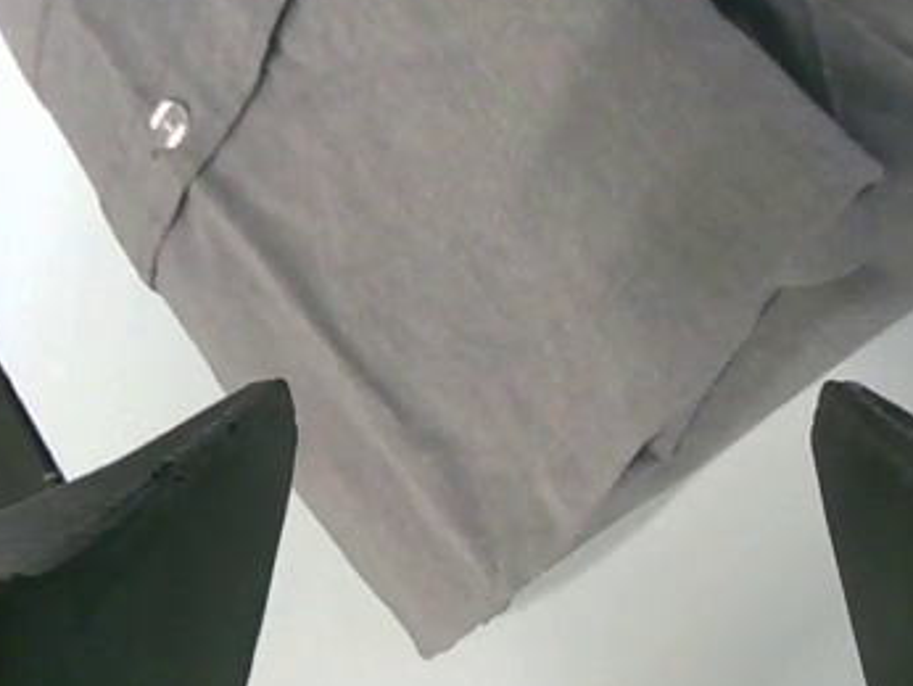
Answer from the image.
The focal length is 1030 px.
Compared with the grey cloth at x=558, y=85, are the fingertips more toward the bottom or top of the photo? bottom
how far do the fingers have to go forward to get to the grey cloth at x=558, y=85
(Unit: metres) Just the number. 0.067
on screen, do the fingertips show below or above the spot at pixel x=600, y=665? above
